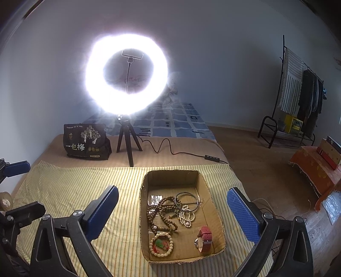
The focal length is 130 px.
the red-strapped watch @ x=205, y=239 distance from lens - 215 millimetres.
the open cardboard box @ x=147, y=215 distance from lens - 299 millimetres.
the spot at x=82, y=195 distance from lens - 331 millimetres.
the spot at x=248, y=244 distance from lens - 236 millimetres.
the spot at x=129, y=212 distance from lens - 318 millimetres.
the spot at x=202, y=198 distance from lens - 352 millimetres.
